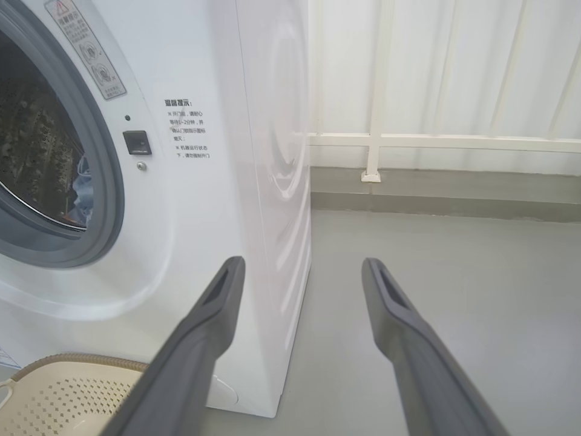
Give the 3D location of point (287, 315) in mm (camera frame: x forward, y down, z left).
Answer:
(527, 177, 7)

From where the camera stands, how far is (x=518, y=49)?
37.98 inches

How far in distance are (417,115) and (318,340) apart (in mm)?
914

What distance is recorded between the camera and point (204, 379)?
0.070 m

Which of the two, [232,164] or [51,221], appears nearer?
[232,164]

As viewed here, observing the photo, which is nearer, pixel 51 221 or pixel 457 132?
pixel 51 221

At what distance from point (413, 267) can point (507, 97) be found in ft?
2.353

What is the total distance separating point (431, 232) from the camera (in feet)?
3.255

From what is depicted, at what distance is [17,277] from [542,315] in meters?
1.027

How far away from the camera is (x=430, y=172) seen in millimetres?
1277

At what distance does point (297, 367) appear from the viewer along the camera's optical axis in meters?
0.573

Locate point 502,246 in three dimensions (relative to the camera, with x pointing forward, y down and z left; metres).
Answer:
(0.902, 0.088, -0.658)

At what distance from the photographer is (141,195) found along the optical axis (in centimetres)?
31.5

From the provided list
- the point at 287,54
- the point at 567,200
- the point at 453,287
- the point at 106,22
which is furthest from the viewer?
the point at 567,200

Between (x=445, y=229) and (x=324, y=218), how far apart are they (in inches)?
16.38

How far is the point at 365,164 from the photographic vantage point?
1.289 meters

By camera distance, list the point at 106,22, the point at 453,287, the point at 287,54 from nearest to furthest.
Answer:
the point at 106,22
the point at 287,54
the point at 453,287

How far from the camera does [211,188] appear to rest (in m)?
0.272

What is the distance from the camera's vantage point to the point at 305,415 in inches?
19.33

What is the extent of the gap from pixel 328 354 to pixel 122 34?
0.597m

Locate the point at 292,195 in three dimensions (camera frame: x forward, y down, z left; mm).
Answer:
(514, -37, -3)

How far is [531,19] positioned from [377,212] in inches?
29.81

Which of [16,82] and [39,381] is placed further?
[16,82]
